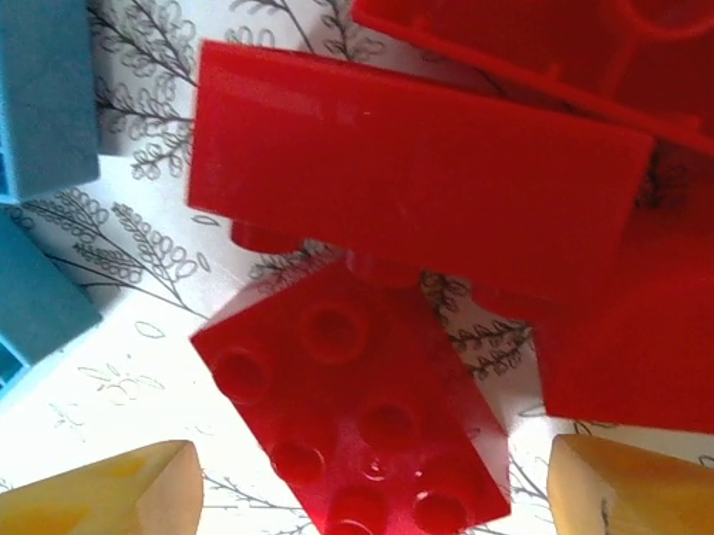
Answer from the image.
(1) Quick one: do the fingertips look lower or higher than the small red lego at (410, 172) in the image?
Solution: Lower
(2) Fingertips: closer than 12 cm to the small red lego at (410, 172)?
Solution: Yes
